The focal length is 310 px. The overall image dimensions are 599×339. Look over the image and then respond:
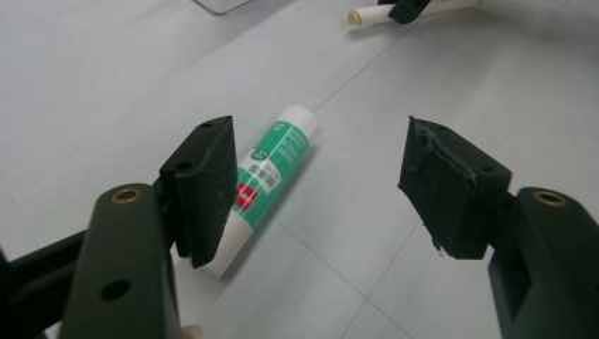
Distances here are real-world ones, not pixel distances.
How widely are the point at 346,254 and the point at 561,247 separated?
0.107 metres

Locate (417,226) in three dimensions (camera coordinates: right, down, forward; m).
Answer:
(0.065, 0.032, 0.170)

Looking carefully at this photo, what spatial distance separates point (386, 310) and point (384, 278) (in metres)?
0.014

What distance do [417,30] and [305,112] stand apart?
16.3 cm

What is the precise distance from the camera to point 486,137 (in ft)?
0.688

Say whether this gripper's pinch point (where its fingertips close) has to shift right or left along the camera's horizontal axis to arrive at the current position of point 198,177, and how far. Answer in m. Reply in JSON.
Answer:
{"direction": "left", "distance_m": 0.031}

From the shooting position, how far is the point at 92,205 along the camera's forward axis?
0.154 meters

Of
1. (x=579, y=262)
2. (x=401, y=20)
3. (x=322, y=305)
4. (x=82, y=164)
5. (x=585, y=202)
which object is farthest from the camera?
(x=401, y=20)

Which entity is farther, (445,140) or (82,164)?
(82,164)

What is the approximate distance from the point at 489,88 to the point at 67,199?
0.289 meters

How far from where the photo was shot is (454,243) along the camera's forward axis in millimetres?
83

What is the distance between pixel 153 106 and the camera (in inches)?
7.44

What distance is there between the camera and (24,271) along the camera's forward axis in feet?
0.213

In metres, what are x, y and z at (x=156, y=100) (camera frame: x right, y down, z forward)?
(-0.090, -0.043, 0.192)

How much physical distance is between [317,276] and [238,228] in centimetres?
4.6

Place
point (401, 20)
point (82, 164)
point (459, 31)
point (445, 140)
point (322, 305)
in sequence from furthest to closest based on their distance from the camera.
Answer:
1. point (459, 31)
2. point (401, 20)
3. point (82, 164)
4. point (322, 305)
5. point (445, 140)

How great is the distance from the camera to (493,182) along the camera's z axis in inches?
2.91

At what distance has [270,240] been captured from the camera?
0.156 meters

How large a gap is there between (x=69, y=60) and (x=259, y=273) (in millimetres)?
187

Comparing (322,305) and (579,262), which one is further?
(322,305)

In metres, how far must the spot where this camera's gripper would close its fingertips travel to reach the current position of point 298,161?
0.057

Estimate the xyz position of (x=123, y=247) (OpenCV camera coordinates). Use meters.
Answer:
(-0.036, 0.016, 0.062)

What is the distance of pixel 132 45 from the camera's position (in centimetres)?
21.3

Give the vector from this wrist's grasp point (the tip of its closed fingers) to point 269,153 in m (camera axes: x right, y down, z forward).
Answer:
(-0.020, -0.004, 0.045)

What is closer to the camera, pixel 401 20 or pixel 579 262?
pixel 579 262

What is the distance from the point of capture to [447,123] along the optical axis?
213 mm

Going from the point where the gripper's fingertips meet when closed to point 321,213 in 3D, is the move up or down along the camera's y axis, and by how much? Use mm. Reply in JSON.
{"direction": "down", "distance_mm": 29}
